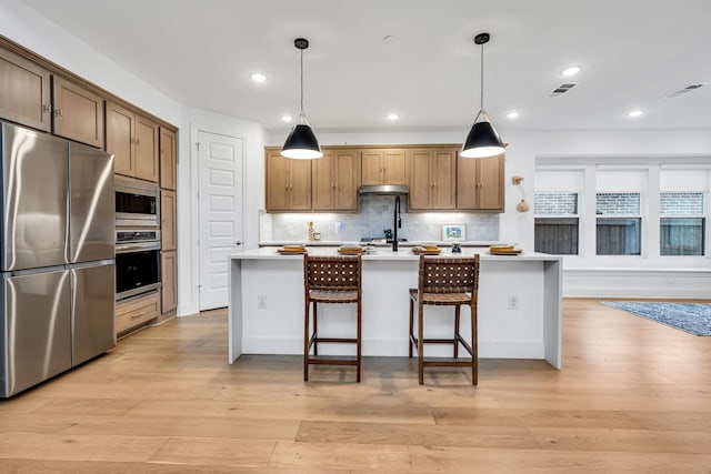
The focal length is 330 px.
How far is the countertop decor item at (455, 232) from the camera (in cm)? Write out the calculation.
Edge pixels: (442, 233), (465, 233)
Actual span ≈ 37.3 cm
Apparent span = 465 - 442 = 23 px
Distance from the camera = focal length × actual span / apparent span = 330 × 37.3 / 23 = 535.2 cm
